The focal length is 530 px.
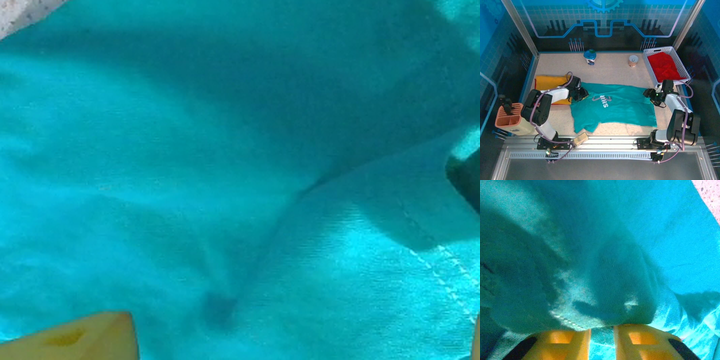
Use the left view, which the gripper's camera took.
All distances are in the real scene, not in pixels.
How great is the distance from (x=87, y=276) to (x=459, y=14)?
5.99 inches

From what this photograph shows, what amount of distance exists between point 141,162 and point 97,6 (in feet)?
0.155

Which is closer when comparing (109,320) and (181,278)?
(109,320)

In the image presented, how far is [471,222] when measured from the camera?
0.100 meters

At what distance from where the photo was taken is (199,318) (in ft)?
0.521

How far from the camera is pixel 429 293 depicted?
0.111m

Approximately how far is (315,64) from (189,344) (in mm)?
90

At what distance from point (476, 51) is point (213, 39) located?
2.54 inches

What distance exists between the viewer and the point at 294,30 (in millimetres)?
125

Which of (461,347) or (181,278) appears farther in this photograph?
(181,278)

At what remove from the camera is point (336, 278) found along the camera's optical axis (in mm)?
118

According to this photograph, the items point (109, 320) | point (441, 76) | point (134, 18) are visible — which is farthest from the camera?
point (134, 18)

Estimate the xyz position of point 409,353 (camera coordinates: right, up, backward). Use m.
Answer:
(0.039, -0.040, -0.121)

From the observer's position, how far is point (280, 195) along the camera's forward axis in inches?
5.05

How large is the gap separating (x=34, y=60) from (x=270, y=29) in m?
0.073

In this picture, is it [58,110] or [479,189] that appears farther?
[58,110]

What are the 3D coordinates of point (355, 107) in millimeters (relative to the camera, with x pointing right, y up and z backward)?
(27, 17, -120)

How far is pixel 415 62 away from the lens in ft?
0.367

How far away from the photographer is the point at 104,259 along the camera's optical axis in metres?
0.183

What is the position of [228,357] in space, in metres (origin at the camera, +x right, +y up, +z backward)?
(-0.003, -0.048, -0.148)

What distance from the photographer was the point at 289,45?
0.126 meters

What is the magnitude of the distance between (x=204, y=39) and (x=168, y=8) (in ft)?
0.046

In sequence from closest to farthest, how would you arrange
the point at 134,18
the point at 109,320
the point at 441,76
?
the point at 109,320 → the point at 441,76 → the point at 134,18
